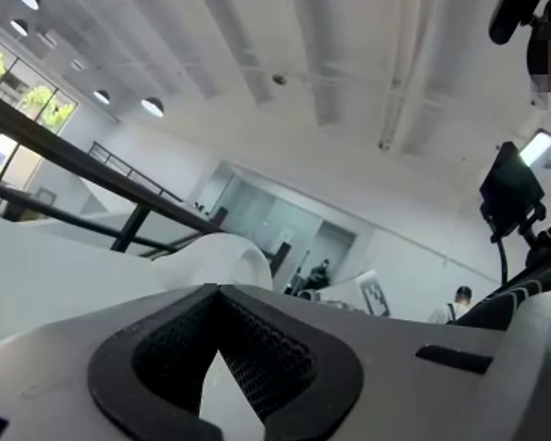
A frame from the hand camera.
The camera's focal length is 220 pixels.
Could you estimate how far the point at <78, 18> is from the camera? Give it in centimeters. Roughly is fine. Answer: Approximately 258 cm.
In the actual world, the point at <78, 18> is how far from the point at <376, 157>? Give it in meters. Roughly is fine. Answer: Approximately 7.33 m.
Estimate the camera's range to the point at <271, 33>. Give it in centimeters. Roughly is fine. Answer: Approximately 287 cm.
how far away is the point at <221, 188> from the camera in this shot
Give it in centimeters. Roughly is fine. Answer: Approximately 619 cm.
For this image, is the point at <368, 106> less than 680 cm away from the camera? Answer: Yes.
